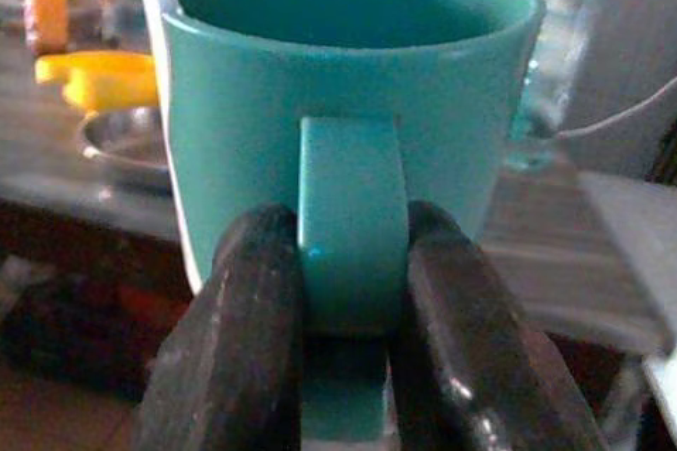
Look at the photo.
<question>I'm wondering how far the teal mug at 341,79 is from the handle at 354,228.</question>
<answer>approx 0.025 meters</answer>
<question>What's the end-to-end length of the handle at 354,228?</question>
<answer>0.033 meters, roughly.</answer>
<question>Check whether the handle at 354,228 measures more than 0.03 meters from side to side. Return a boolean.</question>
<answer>False</answer>
